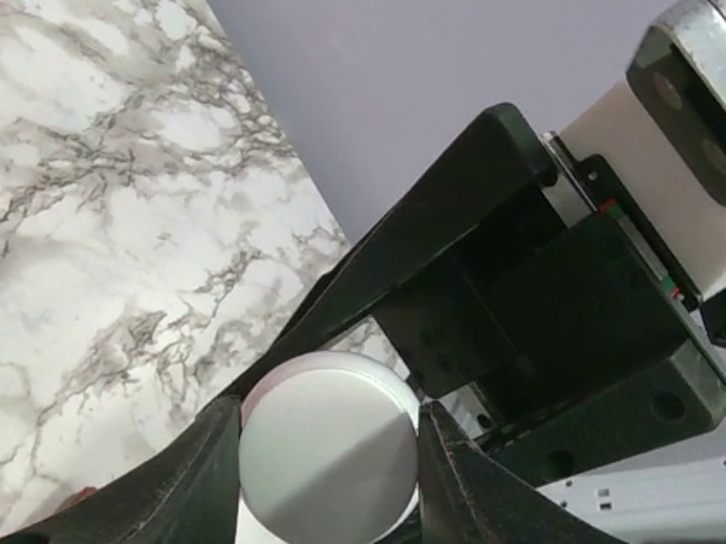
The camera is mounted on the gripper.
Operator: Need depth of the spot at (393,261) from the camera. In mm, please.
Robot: 188 mm
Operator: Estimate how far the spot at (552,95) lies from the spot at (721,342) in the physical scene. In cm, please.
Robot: 46.4 cm
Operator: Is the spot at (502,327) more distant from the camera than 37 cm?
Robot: no
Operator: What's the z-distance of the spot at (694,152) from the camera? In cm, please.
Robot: 16.1 cm
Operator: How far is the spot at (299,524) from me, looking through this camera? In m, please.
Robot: 0.142 m
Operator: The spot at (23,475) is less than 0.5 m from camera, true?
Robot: yes
